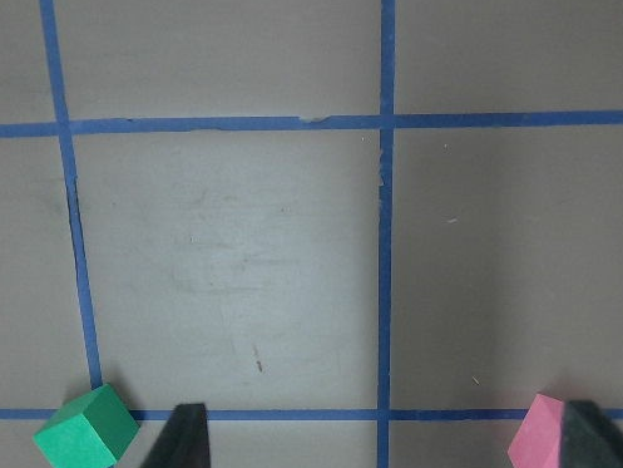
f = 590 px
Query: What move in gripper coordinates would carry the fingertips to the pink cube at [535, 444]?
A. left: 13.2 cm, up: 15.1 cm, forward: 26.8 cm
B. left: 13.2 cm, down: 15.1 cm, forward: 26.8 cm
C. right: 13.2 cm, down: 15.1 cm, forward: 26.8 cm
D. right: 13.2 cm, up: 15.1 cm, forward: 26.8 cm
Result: C
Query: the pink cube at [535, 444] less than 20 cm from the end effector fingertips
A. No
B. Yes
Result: A
